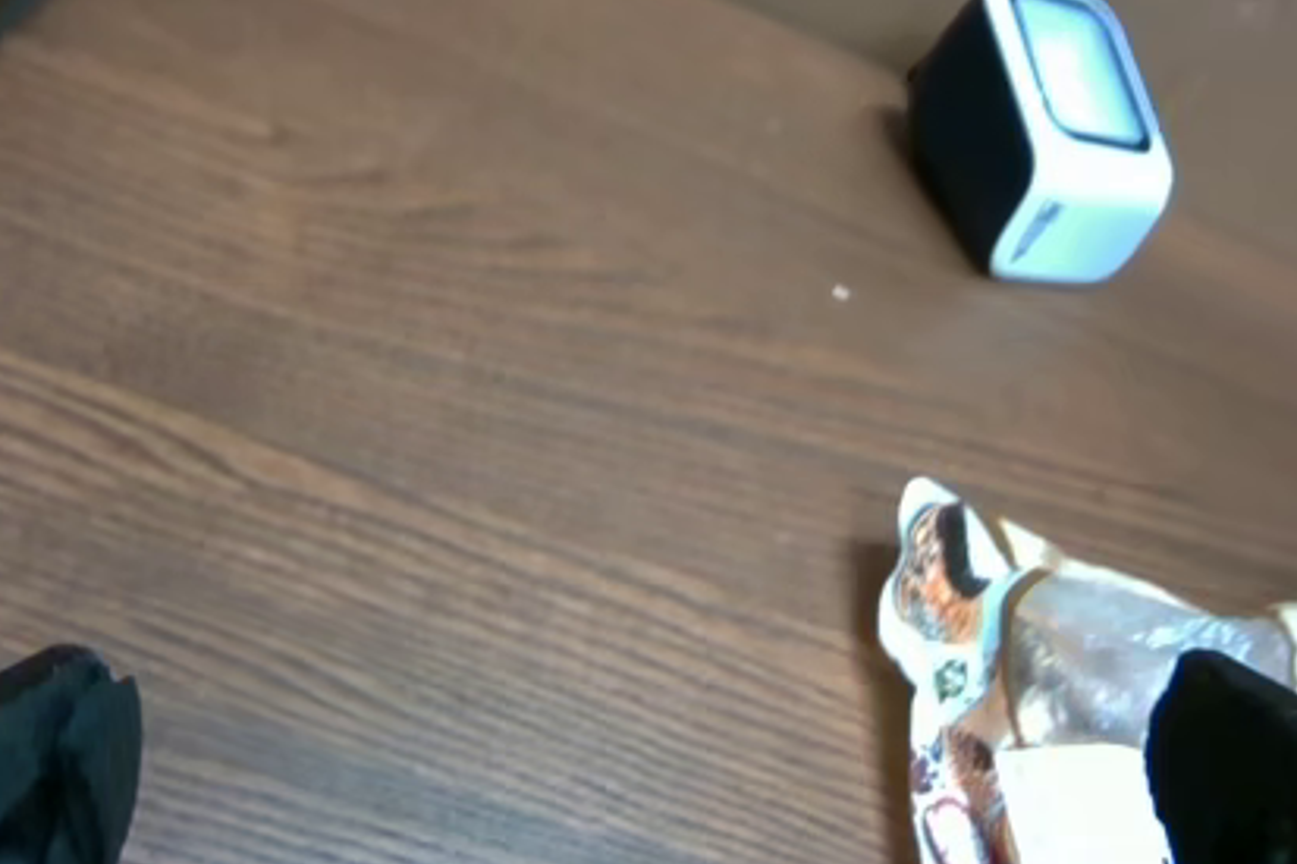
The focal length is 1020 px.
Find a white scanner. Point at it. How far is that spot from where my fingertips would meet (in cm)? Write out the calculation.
Where the fingertips would meet: pixel (601, 709), depth ≈ 9.5 cm
White scanner: pixel (1044, 130), depth ≈ 42.3 cm
Ahead = object depth − fingertip depth = 42.3 − 9.5 = 32.8 cm
Right of the fingertips ≈ 18.1 cm
Down from the fingertips ≈ -12.4 cm
Total distance = √(ahead² + right² + down²) = √(32.8² + 18.1² + (-12.4)²) = 39.5 cm
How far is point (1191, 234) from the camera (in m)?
0.59
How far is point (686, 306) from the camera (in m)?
0.36
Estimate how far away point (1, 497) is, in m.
0.22
